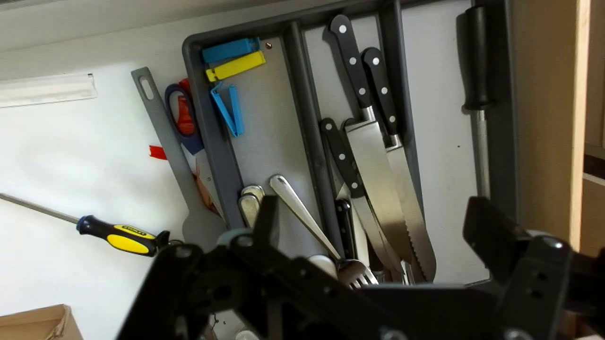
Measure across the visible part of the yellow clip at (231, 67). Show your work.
Physical size ≈ 6.4 cm
Edge pixels: (207, 77), (263, 56)
Apparent size = √((263 − 207)² + (77 − 56)²) = 60 px
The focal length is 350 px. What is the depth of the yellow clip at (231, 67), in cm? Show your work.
Distance = focal length × physical size / apparent size = 350 × 6.4 / 60 = 37.3 cm
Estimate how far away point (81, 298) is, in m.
0.459
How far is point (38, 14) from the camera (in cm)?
32.4
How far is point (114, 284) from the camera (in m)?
0.456
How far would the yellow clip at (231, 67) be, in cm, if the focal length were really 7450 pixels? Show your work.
Distance = focal length × physical size / apparent size = 7450 × 6.4 / 60 = 794.7 cm
